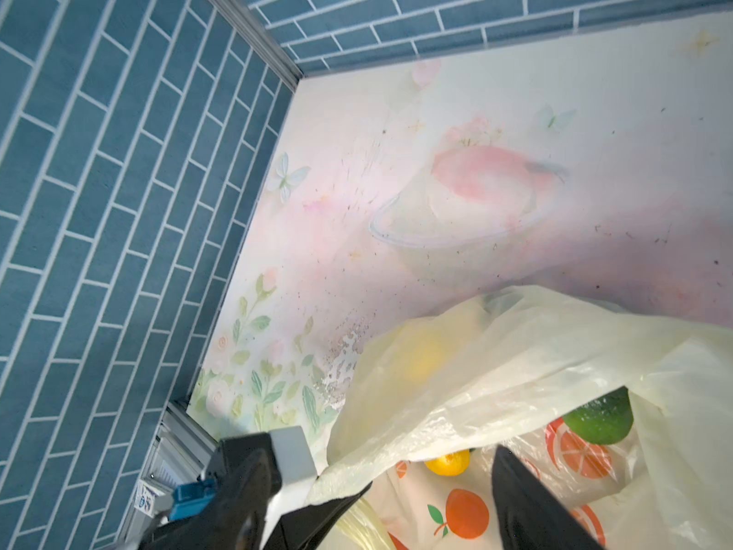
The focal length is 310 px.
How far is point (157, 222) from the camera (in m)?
0.566
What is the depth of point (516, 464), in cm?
8.2
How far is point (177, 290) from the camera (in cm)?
62.3
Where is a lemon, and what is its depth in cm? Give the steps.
Pixel: (451, 464)
Endpoints: (430, 470), (469, 460)
Span in the image = √((469 − 430)² + (470 − 460)²) = 40 px
True span ≈ 4.6 cm
Depth = focal length × true span ÷ span in the image = 310 × 4.6 ÷ 40 = 35.6 cm
